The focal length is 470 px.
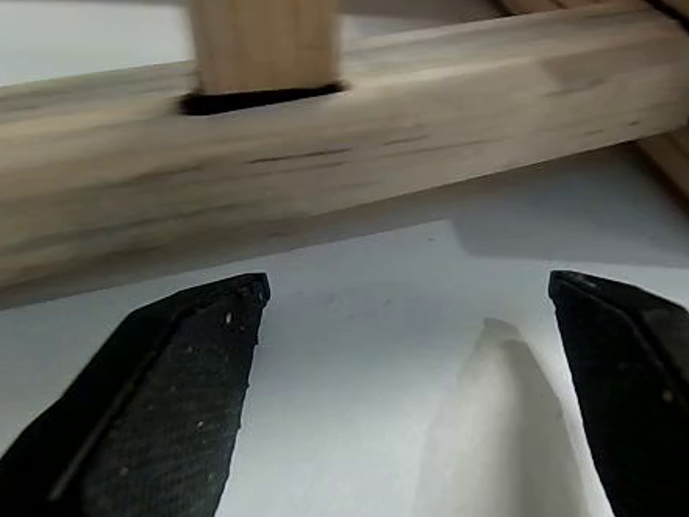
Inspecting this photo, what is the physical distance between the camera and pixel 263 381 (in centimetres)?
9.9

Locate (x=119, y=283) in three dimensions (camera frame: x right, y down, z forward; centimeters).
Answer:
(-4.8, 0.5, 10.7)

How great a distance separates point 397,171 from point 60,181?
0.062m

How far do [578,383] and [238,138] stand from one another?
0.240ft

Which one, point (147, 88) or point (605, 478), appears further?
point (147, 88)

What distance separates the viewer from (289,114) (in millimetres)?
88

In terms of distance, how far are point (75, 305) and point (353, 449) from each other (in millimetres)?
64

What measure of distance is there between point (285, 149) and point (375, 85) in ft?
0.071

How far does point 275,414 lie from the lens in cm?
9.5

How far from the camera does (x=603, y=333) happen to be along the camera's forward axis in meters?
0.072

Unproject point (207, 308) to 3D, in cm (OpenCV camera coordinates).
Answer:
(-2.1, 0.8, 7.7)

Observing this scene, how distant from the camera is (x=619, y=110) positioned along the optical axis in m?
0.105

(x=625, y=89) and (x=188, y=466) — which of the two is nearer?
(x=188, y=466)

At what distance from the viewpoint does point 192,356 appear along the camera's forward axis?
73 mm

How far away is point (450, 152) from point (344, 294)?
4.0cm

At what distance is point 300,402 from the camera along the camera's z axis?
97 millimetres

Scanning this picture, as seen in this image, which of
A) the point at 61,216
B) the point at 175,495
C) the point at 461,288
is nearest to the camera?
the point at 175,495

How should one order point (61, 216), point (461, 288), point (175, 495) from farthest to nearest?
point (461, 288) → point (61, 216) → point (175, 495)

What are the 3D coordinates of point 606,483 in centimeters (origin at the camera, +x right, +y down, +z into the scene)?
(4.0, 3.4, 6.9)

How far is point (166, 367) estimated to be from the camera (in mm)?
67

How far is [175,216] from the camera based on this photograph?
0.311 ft

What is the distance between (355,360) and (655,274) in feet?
0.259

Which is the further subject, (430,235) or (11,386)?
(430,235)
